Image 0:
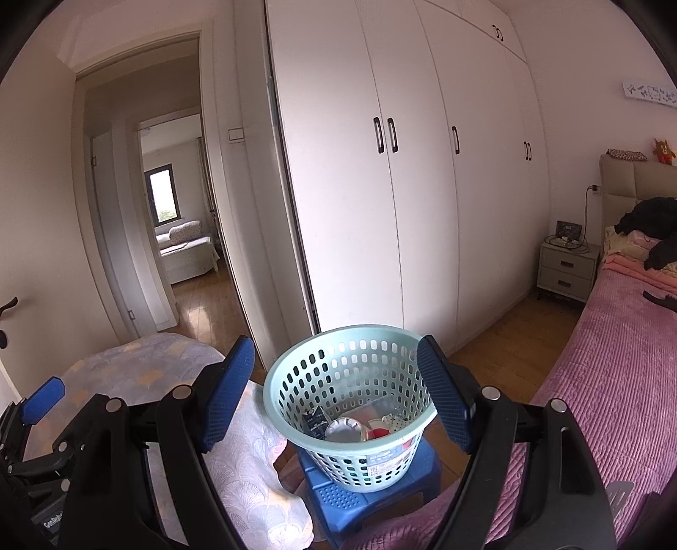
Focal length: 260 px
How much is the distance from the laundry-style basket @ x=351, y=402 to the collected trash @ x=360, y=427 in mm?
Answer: 244 millimeters
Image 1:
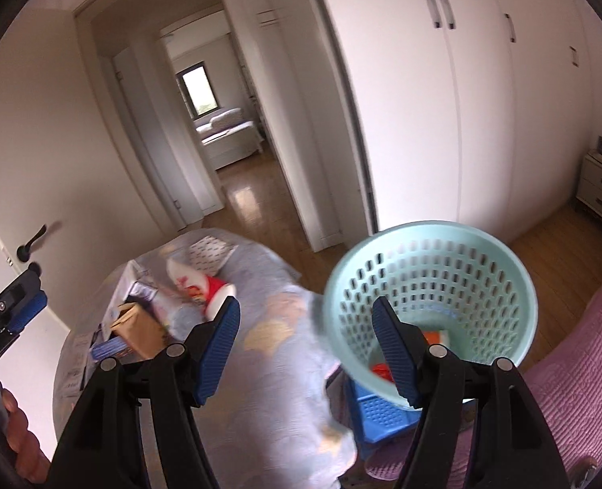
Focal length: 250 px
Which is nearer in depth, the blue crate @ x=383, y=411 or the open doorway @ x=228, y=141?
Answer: The blue crate
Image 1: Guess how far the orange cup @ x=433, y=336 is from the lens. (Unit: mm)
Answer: 394 millimeters
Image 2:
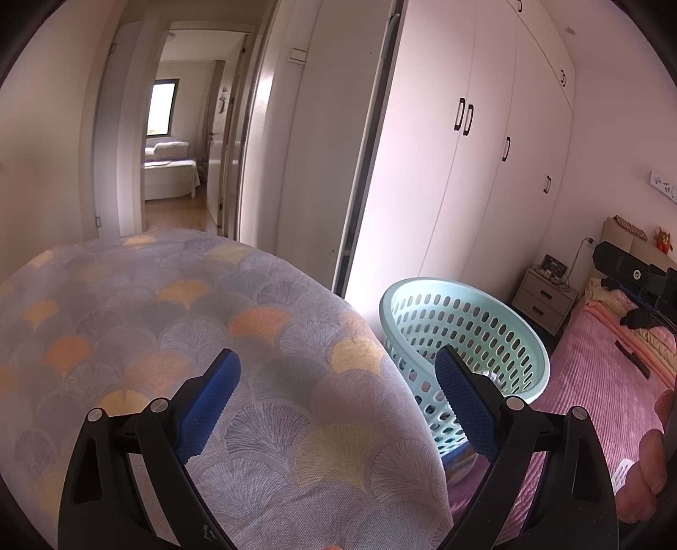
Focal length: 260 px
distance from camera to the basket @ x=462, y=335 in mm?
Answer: 441 millimeters
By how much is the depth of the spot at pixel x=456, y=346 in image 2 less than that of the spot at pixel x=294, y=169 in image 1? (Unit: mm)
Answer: 726 millimeters
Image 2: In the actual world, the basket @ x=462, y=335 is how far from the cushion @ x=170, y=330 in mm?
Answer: 458 millimeters
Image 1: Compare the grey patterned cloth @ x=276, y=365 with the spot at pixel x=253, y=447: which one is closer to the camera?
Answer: The spot at pixel x=253, y=447
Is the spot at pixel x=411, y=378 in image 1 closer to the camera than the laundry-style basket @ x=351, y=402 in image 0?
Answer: Yes
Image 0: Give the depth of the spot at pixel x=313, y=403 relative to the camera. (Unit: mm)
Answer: 458 millimeters
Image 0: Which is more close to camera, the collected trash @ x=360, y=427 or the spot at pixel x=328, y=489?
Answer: The collected trash @ x=360, y=427
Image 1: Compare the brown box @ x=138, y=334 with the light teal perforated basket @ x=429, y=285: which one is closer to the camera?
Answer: The brown box
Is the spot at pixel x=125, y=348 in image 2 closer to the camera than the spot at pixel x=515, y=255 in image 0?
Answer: Yes
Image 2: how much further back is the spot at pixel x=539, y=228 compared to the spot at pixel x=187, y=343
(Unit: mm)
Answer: 1371 millimeters
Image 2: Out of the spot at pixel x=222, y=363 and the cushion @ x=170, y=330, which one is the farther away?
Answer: The cushion @ x=170, y=330
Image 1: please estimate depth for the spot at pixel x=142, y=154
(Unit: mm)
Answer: 1930 millimeters
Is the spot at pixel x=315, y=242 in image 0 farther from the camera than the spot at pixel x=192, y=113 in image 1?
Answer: No
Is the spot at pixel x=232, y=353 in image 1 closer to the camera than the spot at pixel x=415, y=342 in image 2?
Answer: Yes
